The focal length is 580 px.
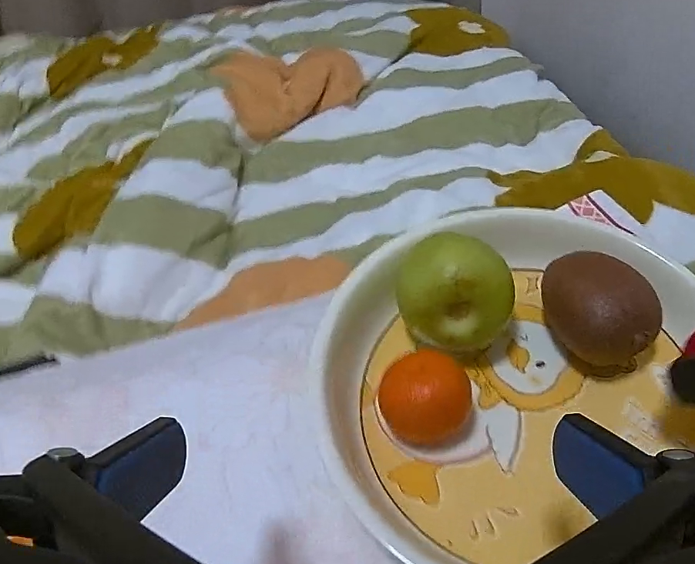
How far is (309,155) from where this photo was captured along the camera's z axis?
71.8 centimetres

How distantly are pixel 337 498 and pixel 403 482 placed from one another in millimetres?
28

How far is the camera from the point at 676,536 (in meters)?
0.074

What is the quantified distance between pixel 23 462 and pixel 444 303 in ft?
0.680

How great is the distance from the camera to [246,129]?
2.350 feet

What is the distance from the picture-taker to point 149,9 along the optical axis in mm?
1163

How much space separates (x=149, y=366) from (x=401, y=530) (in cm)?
15.4

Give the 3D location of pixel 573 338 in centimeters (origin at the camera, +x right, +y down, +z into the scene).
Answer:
(9.9, 2.5, 23.9)

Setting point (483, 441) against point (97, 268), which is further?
point (97, 268)

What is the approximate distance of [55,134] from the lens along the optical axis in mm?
771

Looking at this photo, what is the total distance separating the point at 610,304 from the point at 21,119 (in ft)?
3.129

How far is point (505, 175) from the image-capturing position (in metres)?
0.650

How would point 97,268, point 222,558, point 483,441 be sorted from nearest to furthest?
point 222,558 < point 483,441 < point 97,268

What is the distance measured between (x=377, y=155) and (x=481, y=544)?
56.6 cm

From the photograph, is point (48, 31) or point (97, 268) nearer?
point (97, 268)

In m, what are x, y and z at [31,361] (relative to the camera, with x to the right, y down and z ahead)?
(-0.267, 0.065, 0.431)

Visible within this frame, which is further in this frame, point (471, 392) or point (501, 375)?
point (501, 375)

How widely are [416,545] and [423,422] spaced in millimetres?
52

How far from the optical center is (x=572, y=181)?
0.512 m

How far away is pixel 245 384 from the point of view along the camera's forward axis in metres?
0.259

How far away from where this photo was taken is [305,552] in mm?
205

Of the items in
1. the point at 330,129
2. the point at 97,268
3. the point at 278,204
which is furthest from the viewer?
the point at 330,129

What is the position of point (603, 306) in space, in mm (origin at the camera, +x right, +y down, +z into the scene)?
(110, 10, 231)
